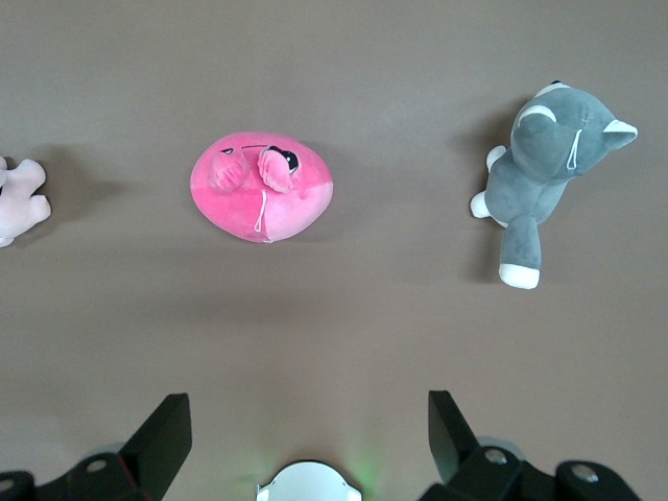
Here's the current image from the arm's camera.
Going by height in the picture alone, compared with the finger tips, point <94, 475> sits lower.
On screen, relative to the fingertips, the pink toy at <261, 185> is higher.
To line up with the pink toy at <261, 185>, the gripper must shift left.
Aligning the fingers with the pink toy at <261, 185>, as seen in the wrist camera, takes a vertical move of 102 millimeters up.
